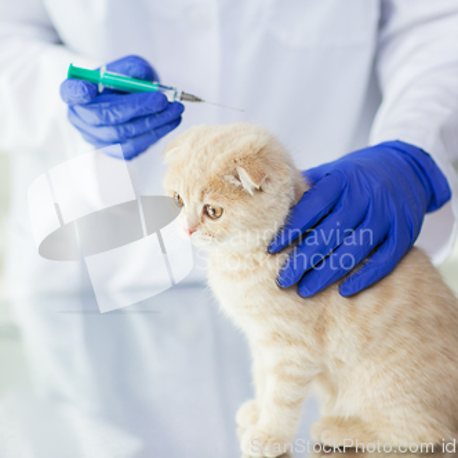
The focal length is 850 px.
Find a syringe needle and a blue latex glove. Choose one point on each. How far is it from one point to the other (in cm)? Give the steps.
Syringe needle: pixel (202, 101), depth ≈ 66.5 cm
Blue latex glove: pixel (359, 217), depth ≈ 65.7 cm
Offset in the image plane ≈ 15.1 cm
Depth offset = 66.5 - 65.7 = 0.8 cm
Distance = sqrt(offset in the image plane^2 + depth offset^2) = sqrt(15.1^2 + 0.8^2) = 15.1 cm
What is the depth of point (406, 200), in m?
0.68
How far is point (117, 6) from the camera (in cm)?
83.1
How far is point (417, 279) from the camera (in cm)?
63.5
